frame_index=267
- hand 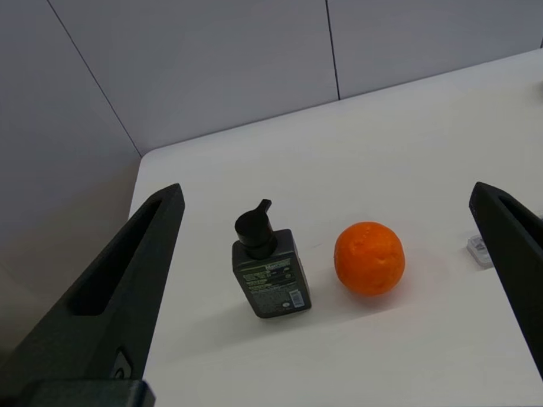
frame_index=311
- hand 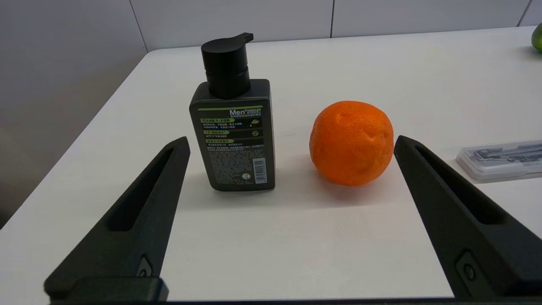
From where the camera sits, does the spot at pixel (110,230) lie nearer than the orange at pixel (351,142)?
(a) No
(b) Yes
(b)

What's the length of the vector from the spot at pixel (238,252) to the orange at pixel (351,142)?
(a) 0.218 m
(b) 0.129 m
(b)

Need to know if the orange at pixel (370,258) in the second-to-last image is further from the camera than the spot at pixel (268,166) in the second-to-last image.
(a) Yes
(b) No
(b)

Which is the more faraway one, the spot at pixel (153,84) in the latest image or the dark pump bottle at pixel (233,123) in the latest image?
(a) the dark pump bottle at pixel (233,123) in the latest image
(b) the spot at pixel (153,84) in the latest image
(b)

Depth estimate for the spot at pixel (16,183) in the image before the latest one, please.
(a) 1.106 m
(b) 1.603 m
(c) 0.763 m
(c)

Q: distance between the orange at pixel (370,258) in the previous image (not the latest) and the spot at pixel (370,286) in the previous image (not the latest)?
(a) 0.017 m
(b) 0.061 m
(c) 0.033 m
(c)

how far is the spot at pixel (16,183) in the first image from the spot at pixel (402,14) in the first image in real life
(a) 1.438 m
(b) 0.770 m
(b)

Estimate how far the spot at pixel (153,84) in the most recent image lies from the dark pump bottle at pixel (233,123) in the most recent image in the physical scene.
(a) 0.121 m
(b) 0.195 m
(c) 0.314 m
(c)

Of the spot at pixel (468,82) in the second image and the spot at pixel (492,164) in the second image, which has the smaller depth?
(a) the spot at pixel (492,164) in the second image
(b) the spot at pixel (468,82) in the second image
(a)

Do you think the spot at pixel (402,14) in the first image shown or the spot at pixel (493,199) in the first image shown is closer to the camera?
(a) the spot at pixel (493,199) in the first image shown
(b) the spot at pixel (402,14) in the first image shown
(a)

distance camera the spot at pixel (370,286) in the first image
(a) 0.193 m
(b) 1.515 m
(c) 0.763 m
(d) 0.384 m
(d)

